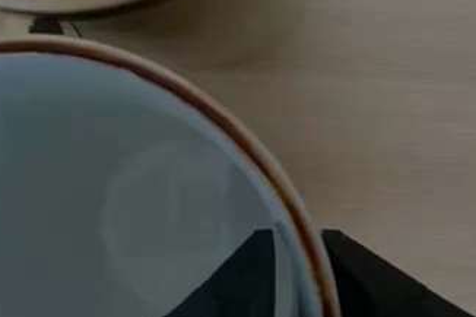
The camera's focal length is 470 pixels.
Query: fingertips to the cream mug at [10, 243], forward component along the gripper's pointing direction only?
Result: 2.1 centimetres forward.
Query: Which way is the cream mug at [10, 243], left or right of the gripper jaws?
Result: Looks like left.
